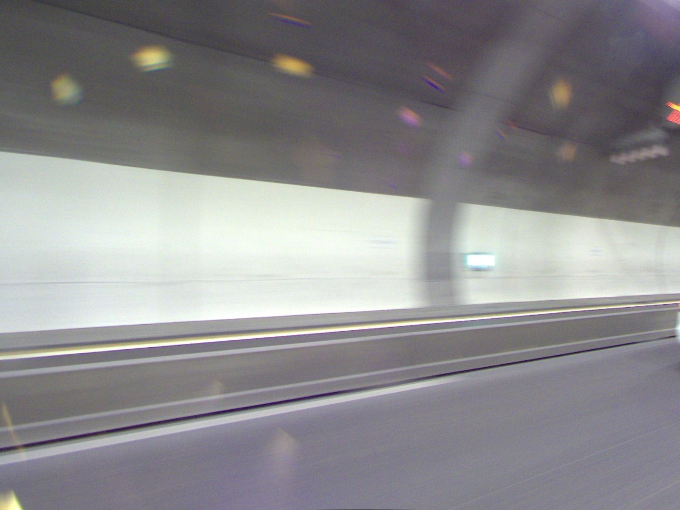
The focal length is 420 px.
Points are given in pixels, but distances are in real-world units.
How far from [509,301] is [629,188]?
7141mm

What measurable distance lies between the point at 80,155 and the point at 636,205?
61.1ft

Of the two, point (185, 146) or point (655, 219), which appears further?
point (655, 219)

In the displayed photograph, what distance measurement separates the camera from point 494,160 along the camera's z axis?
39.4 feet

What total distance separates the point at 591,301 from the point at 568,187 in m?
3.81

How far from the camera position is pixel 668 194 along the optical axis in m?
16.7

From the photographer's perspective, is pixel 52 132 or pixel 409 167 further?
pixel 409 167

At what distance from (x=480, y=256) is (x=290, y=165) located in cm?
671

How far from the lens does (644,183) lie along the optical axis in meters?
15.6

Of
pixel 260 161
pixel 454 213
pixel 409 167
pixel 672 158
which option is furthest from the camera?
pixel 672 158

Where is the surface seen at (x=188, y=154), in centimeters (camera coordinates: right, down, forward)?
(-304, -195, 866)

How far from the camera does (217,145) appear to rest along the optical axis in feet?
29.1

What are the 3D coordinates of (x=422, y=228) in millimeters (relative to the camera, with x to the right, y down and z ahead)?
(2351, -731, 11807)

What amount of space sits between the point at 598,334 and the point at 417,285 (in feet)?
17.4

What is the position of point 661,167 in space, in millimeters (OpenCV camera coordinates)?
(12297, -3220, 15298)

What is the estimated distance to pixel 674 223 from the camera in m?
18.2

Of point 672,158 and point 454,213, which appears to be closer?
point 454,213

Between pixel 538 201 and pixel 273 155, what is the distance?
30.2 feet

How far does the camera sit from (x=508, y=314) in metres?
10.7

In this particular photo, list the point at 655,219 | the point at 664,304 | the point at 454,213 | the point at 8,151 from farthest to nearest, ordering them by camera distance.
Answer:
the point at 655,219
the point at 454,213
the point at 8,151
the point at 664,304

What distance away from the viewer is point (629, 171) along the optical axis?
14886mm

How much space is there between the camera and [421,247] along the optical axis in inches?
467

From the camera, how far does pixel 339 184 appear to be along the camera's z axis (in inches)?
405
